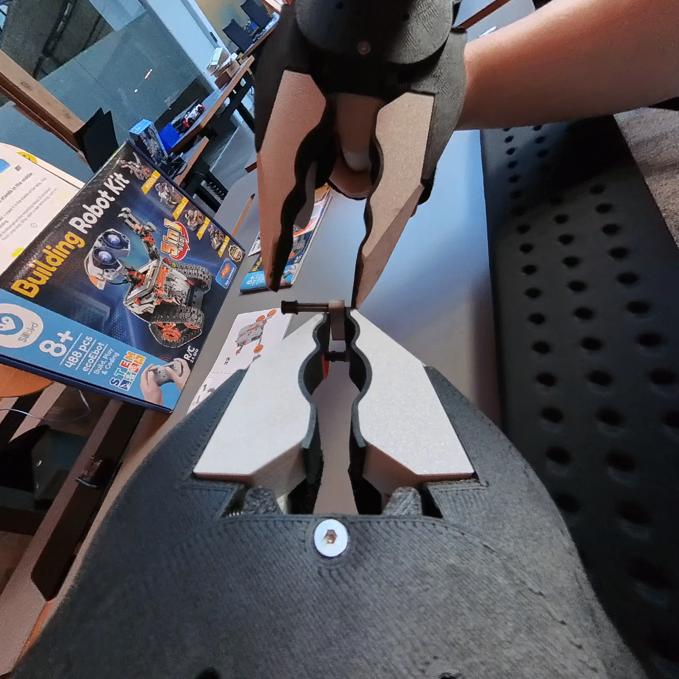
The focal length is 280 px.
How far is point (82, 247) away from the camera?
0.34 metres

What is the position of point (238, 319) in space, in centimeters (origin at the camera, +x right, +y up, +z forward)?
(-15.7, 3.2, 44.2)

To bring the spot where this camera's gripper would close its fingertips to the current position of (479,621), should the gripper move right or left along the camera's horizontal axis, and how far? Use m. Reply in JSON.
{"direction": "right", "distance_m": 0.021}

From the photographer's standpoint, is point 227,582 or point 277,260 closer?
point 227,582

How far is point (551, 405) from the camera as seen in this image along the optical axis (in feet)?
0.53

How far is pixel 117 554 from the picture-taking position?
0.05 metres

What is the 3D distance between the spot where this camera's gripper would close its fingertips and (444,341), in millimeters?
124

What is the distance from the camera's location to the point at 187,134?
2.10m

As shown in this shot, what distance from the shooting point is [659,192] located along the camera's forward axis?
871mm

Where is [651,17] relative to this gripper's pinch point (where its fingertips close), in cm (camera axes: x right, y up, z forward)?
(19.7, 18.8, 2.6)

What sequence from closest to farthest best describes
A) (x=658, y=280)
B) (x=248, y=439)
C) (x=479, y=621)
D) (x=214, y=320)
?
1. (x=479, y=621)
2. (x=248, y=439)
3. (x=658, y=280)
4. (x=214, y=320)

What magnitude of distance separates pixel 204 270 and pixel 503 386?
18.20 inches

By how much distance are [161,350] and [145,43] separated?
6537mm

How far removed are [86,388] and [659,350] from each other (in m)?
0.51

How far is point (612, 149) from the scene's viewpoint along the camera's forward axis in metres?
0.22

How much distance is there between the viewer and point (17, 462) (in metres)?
1.31

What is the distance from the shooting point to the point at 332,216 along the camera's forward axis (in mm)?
443

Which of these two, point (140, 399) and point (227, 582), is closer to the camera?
point (227, 582)

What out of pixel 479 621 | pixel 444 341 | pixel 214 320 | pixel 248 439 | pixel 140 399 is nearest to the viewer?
pixel 479 621

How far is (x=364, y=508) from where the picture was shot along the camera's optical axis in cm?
20.7

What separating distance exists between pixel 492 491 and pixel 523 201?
0.26 m

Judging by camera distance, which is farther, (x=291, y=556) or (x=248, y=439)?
(x=248, y=439)

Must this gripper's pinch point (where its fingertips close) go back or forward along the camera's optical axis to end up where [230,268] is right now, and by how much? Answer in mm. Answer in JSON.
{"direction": "forward", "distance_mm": 364}

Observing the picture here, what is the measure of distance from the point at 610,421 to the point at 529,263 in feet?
0.38

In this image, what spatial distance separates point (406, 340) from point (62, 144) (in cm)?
487.4

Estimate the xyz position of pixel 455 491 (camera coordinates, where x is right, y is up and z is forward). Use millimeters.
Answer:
(25, -32, 61)

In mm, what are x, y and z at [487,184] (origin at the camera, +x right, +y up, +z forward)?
(141, 148, 272)
